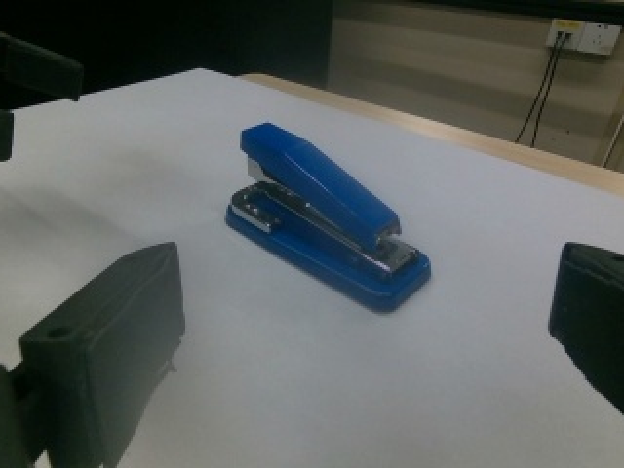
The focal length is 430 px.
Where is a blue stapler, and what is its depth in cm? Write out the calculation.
Position in the image: (309, 213)
Edges: (299, 266), (351, 179)
Size in the image = √((351 - 299)² + (266 - 179)²) = 101 px
Actual size ≈ 5.7 cm
Distance from the camera = focal length · actual size / size in the image = 430 · 5.7 / 101 = 24.3 cm
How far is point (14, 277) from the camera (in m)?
0.232
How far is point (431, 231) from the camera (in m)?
0.278
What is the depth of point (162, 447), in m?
0.157
